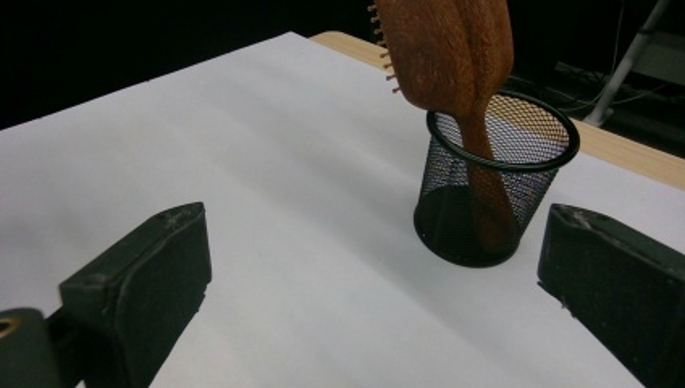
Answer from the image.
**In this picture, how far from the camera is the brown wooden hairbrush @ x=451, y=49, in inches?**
8.0 in

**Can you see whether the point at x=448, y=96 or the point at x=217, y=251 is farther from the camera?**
The point at x=217, y=251

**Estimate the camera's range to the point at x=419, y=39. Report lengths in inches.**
8.0 in

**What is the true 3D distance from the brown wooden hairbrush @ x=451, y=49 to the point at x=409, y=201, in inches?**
5.4 in

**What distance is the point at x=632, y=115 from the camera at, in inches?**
59.8 in

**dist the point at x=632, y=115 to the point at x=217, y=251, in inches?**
74.3 in

